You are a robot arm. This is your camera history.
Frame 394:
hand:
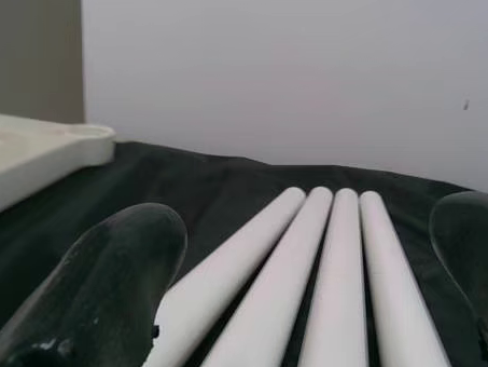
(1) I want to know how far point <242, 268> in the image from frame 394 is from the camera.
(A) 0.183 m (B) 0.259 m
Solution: B
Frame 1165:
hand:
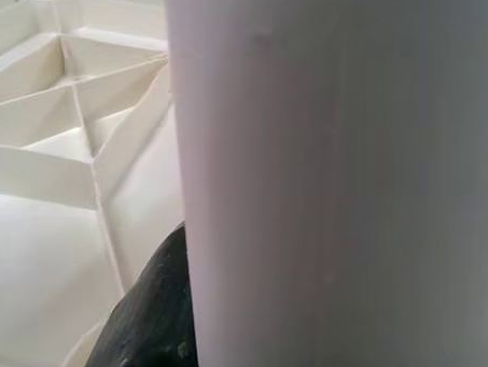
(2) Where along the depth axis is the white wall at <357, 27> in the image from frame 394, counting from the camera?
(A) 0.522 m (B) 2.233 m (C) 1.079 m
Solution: A
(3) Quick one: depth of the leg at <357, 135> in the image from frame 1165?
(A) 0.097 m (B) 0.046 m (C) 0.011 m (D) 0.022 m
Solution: B
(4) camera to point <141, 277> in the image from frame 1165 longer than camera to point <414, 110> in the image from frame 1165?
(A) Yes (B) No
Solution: A
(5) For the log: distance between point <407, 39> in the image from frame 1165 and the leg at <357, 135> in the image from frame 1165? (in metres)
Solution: 0.011 m
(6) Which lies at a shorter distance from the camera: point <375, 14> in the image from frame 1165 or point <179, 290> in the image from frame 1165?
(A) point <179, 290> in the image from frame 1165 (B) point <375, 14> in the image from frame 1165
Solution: B
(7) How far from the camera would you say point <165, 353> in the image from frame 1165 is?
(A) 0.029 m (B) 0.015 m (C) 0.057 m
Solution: C
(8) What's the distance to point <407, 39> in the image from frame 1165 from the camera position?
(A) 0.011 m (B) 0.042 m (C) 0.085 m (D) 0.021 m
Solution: B
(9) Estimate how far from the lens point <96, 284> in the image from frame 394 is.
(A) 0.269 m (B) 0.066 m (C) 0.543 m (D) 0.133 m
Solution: B
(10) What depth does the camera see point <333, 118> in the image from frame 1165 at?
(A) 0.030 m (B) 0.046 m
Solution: B
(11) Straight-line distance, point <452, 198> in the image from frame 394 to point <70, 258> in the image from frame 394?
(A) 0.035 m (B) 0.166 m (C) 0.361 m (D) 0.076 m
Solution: D
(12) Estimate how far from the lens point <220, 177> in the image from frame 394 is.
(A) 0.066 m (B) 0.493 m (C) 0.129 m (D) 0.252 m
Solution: B
